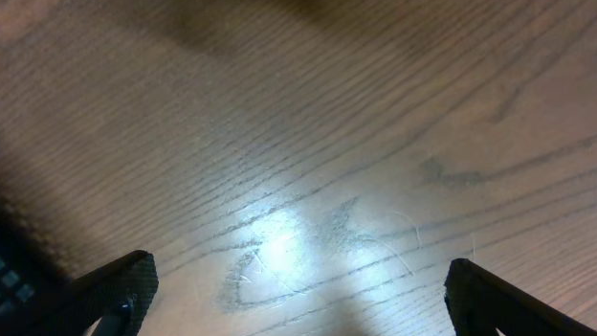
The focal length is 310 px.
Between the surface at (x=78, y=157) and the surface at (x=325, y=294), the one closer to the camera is the surface at (x=78, y=157).
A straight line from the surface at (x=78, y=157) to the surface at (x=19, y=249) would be 0.08 metres long.
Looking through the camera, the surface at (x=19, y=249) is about 0.20 metres away.
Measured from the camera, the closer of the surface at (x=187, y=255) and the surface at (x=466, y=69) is the surface at (x=466, y=69).
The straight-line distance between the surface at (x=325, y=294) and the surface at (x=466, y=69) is 0.18 metres.
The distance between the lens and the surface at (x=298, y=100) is 0.19 metres.
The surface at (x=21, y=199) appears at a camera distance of 0.20 metres.
